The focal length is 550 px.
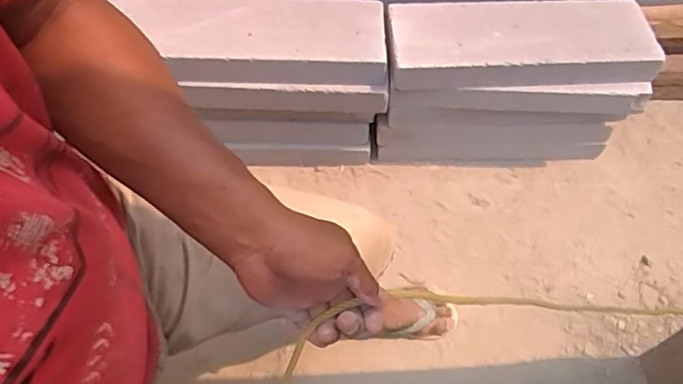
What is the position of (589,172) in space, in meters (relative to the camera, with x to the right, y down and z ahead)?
(0.660, -0.052, 1.393)

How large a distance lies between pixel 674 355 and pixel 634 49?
626mm

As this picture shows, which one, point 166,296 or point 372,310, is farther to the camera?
point 166,296

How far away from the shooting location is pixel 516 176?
4.552 ft

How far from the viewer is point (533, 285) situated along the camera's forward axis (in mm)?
1247

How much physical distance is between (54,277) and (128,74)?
0.492ft

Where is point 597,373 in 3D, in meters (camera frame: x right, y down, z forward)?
(0.540, 0.377, 1.145)

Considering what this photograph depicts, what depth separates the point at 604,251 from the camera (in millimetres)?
1279

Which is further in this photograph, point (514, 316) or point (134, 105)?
point (514, 316)

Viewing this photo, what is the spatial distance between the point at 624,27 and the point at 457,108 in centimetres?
42.4

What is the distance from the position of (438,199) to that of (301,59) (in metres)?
0.50

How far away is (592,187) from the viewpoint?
137.6 centimetres

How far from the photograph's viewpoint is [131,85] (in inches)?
16.25

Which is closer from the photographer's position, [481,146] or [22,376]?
[22,376]

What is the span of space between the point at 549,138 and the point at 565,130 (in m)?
0.04

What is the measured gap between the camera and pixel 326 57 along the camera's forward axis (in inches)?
43.58

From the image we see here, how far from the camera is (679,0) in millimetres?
1548

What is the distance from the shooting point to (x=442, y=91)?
1.15 meters

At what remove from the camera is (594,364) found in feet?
3.79

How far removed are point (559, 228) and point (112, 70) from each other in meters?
1.17

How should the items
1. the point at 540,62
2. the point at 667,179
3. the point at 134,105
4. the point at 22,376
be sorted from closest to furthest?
the point at 22,376, the point at 134,105, the point at 540,62, the point at 667,179

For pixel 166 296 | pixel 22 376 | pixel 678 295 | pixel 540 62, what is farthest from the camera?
pixel 678 295

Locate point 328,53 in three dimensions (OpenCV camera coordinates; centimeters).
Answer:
(-2.3, -28.9, 110.8)
